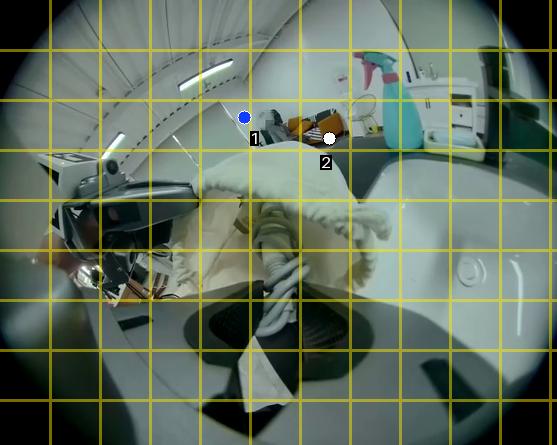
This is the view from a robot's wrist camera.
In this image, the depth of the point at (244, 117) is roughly 11.4 feet.
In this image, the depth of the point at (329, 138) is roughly 7.5 feet.
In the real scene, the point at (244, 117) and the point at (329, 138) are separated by 9.5 feet, point to point.
